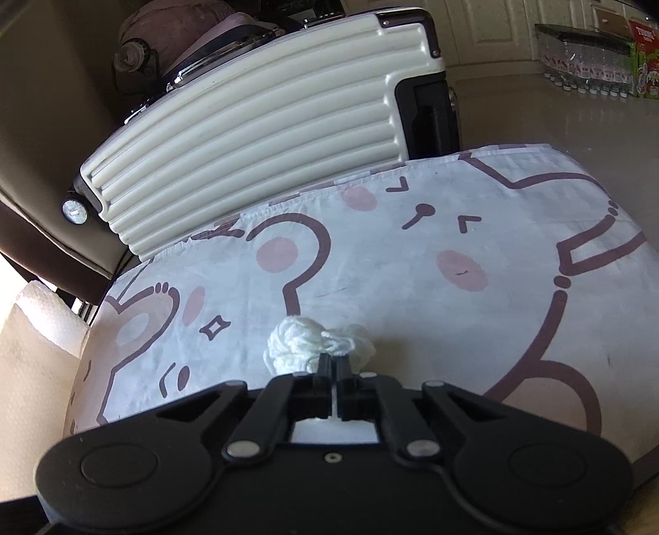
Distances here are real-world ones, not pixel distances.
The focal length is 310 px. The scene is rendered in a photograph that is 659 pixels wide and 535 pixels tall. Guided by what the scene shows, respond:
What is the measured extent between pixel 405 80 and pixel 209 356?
0.329 m

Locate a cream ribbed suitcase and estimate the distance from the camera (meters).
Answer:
[255, 157], 0.314 meters

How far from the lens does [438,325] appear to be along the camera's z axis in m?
0.202

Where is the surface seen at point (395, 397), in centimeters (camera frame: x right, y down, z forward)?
(1.7, 3.2, 8.1)

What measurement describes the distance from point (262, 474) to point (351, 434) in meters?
0.140

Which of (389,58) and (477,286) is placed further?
(389,58)

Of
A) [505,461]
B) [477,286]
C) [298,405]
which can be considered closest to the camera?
[505,461]

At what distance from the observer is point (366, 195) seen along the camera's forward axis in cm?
30.7

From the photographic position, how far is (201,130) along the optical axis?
0.279 m

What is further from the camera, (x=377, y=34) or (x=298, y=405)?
(x=377, y=34)

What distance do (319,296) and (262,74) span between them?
0.736ft

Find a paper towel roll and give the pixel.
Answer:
(33, 329)

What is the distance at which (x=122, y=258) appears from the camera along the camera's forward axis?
44.1cm

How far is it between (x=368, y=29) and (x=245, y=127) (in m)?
0.163

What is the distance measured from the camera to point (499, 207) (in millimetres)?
248

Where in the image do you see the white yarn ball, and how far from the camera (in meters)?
(313, 342), 0.133 meters

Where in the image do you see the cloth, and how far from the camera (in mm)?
(412, 288), 227 mm

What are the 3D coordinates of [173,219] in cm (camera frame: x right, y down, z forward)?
(-21.7, -8.9, 36.3)

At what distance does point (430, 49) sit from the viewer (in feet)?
0.753

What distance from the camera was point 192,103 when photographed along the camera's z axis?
0.831 feet

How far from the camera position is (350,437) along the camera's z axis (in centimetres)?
17.4
